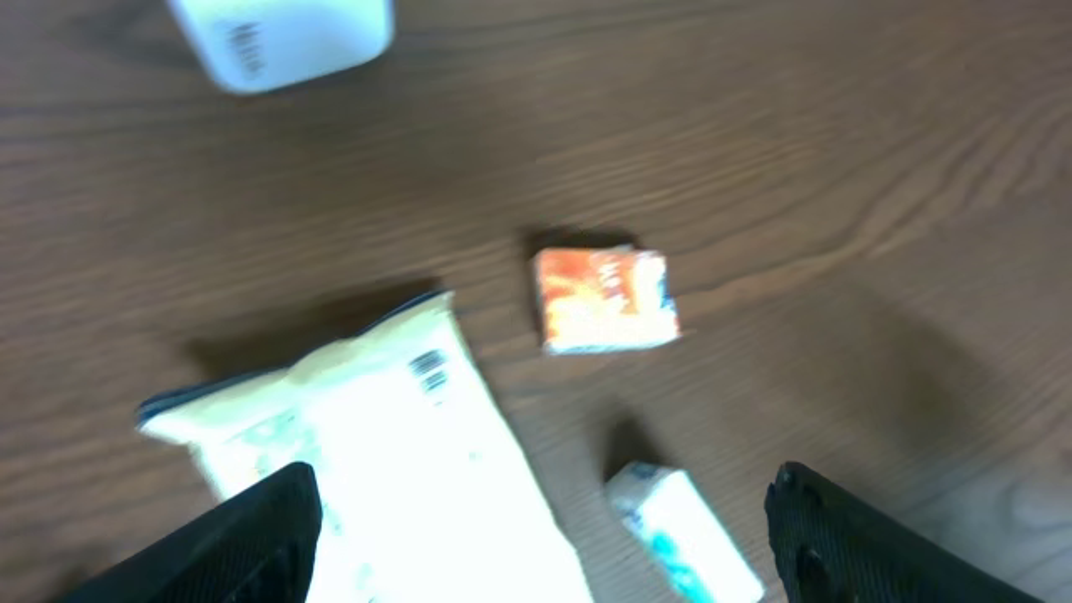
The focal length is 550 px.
Is the small orange packet at pixel <608, 309>'s width under 1 inch? (Y/N)

N

